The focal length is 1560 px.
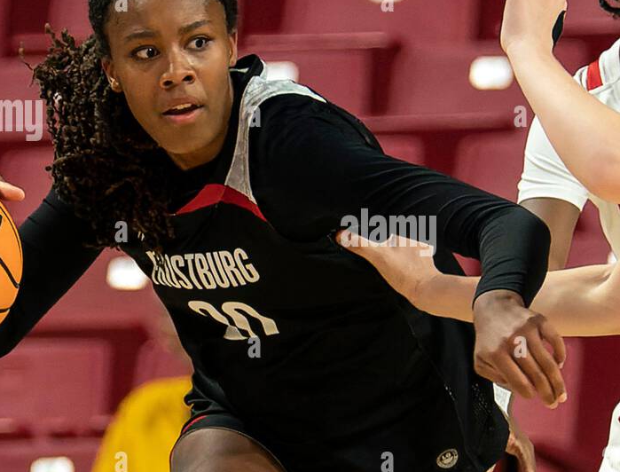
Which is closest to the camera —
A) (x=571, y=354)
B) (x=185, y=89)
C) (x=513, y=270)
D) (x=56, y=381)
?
(x=513, y=270)

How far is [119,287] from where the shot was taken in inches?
202

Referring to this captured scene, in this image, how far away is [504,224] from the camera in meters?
2.10

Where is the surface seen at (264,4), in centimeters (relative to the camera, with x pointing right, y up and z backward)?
(-17, 87, -592)

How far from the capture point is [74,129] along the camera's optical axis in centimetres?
277

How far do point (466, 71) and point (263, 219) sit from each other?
2.78 metres

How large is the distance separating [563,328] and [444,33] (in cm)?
327

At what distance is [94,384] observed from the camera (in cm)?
496

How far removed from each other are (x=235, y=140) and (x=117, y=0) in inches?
12.0

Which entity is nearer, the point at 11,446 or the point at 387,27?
the point at 11,446

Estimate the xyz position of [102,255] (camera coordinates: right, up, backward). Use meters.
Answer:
(-0.69, -0.06, -5.21)

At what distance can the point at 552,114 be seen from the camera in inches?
76.3

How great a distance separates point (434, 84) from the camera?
5.24 m

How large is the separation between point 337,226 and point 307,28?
3.41m

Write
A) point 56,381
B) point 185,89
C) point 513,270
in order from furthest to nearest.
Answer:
point 56,381 → point 185,89 → point 513,270

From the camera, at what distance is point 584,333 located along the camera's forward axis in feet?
7.83

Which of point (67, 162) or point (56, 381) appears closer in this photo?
point (67, 162)

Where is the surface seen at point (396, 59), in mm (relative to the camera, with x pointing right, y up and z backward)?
(294, 601, -5336)

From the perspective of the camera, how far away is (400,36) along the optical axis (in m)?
5.57

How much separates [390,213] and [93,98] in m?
0.75

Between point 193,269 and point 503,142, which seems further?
point 503,142

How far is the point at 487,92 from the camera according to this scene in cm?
514

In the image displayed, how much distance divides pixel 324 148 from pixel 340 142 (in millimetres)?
28
